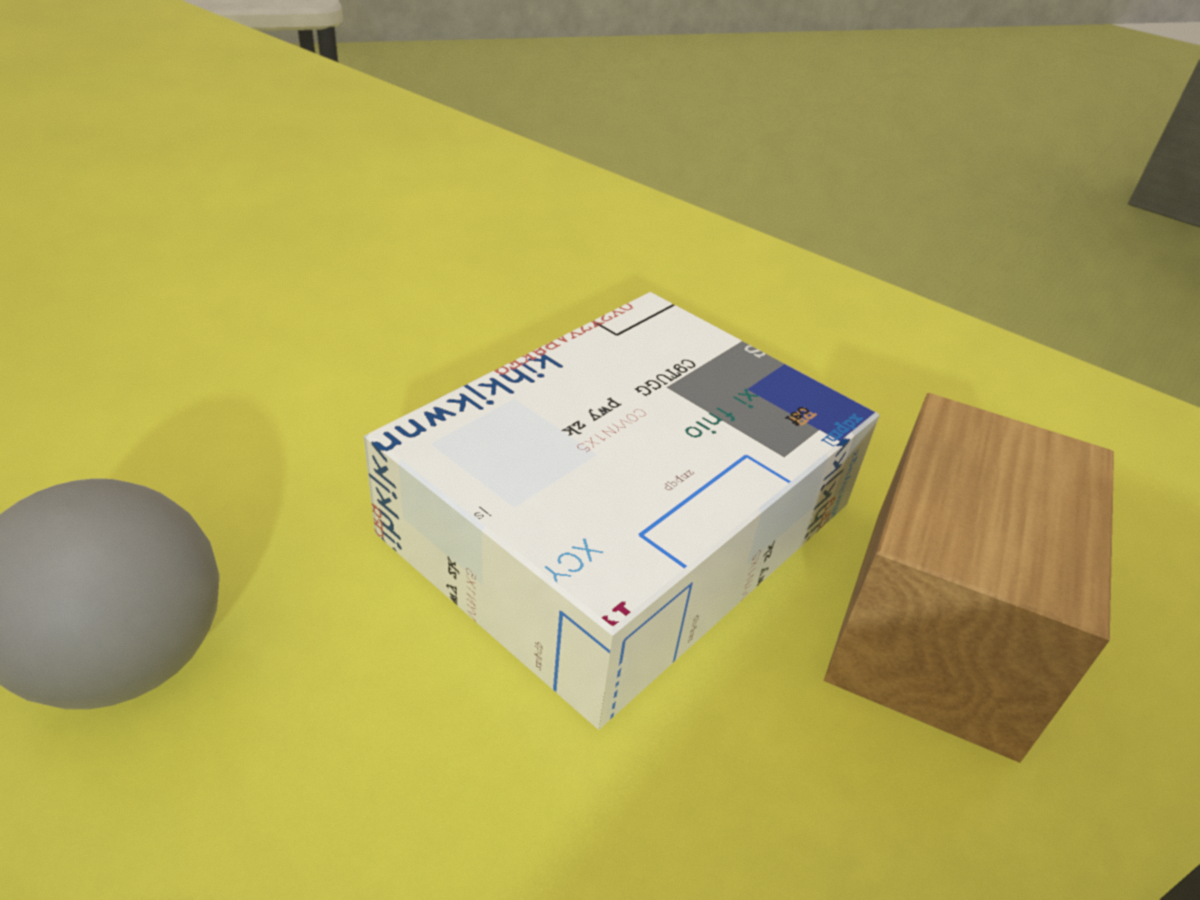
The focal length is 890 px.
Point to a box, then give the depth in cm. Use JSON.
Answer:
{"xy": [615, 492], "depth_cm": 17.2}

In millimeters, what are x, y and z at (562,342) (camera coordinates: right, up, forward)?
(-9, 26, 211)

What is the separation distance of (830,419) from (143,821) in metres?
0.152

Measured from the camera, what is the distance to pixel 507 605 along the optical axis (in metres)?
0.169

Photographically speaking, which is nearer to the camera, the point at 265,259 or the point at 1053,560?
the point at 1053,560

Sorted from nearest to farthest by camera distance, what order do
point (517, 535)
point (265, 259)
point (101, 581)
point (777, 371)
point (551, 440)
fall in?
point (101, 581)
point (517, 535)
point (551, 440)
point (777, 371)
point (265, 259)

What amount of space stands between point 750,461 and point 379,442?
7.6 cm

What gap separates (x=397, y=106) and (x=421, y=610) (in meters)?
0.288

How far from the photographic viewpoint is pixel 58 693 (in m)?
0.142

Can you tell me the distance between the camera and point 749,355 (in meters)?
0.213

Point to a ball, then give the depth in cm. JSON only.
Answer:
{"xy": [100, 593], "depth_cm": 13.9}

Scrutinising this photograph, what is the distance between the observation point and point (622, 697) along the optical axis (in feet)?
0.545

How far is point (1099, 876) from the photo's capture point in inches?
6.01

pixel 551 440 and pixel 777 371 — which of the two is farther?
pixel 777 371

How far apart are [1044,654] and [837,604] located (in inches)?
1.96

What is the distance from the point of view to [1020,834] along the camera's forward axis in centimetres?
15.7

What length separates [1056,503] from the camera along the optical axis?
0.167m

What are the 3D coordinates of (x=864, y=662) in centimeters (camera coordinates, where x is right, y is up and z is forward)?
(5.1, -4.1, 17.0)

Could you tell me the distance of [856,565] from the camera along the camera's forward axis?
204mm
